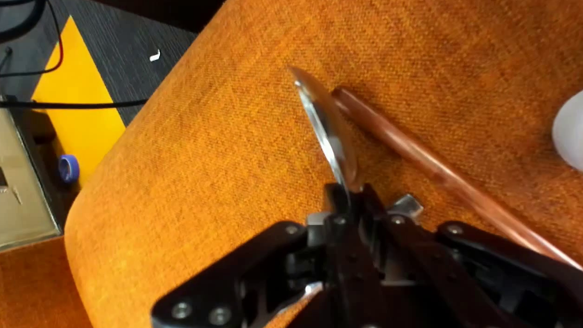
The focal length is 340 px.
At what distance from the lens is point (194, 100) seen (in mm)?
238

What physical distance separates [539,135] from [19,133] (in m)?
1.647

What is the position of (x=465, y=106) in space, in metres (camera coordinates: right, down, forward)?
(0.076, -0.025, 0.150)

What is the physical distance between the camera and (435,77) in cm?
15.5

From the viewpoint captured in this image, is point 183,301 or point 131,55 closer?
point 183,301

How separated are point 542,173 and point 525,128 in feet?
0.064

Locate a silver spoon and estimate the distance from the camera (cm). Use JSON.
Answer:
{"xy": [334, 132], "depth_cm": 15.6}

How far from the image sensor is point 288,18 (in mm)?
193

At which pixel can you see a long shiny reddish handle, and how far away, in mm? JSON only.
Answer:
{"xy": [437, 174], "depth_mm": 155}

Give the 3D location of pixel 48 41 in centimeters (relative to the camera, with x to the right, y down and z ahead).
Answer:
(-99.3, -50.4, 139.3)

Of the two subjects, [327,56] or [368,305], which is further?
[327,56]

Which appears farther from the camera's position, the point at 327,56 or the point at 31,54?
the point at 31,54

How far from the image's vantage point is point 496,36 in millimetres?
142

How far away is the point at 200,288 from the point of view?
3.53 inches

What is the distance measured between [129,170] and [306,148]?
0.178 m

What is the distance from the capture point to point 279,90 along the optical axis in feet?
0.655

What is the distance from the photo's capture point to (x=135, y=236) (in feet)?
0.957

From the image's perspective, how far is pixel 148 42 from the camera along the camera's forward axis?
3.361 ft

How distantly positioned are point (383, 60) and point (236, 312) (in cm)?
13.4
